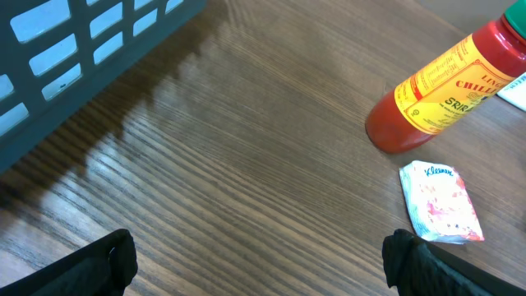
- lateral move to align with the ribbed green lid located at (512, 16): right by 0.17 meters
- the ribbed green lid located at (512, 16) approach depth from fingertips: 0.13 meters
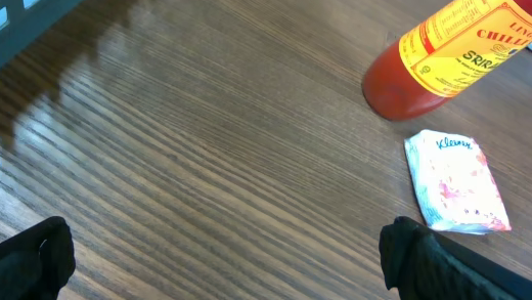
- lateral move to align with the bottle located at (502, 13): right by 0.16 meters
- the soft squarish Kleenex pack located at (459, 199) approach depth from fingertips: 0.11 meters
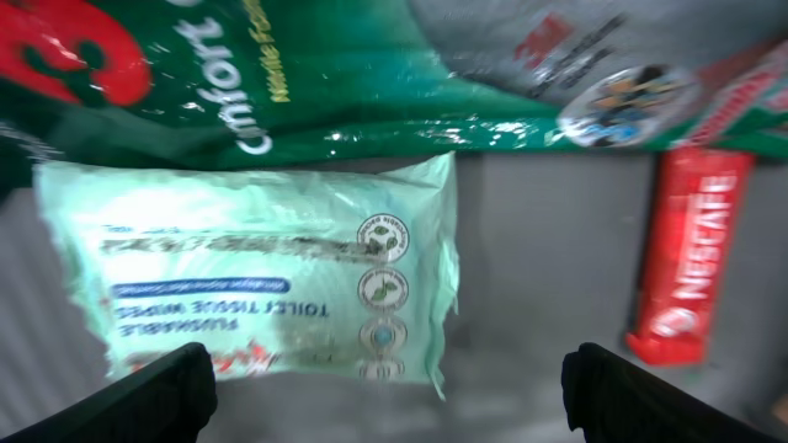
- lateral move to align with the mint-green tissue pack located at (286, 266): left by 0.03 meters
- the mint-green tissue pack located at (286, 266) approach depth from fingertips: 0.02 meters
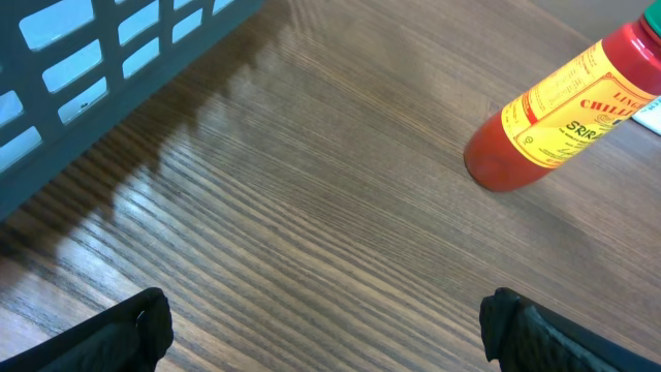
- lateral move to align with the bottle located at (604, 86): right by 0.16 meters
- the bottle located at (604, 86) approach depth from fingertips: 0.13 meters
